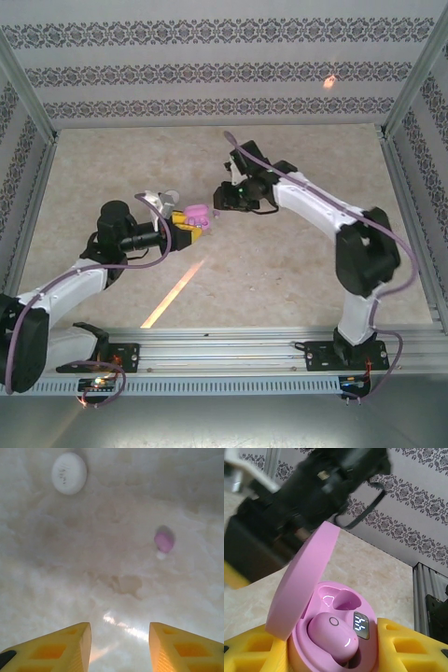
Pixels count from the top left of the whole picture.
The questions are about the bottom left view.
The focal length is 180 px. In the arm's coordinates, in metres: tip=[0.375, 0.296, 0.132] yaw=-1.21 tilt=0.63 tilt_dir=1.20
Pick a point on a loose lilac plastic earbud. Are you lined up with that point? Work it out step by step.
Loose lilac plastic earbud: pixel (163, 540)
Going straight down, the gripper lands at: (171, 590)
Offset right in the picture ≈ -0.004 m
Offset up in the picture ≈ 0.052 m
Picture right, in the arm's axes = (cos(yaw), sin(yaw)) = (cos(-1.21), sin(-1.21)) = (0.353, -0.936)
Picture up, in the arm's axes = (-sin(yaw), cos(yaw)) = (0.936, 0.353)
Move = offset right × picture right + offset up × picture up = -0.004 × (0.353, -0.936) + 0.052 × (0.936, 0.353) = (0.047, 0.022) m
Goal = tip + move = (0.375, 0.296) + (0.047, 0.022) = (0.422, 0.318) m
Length of the move = √(0.047² + 0.022²) = 0.052 m
Lined up (within 0.02 m)? 0.052 ≥ 0.02, so no
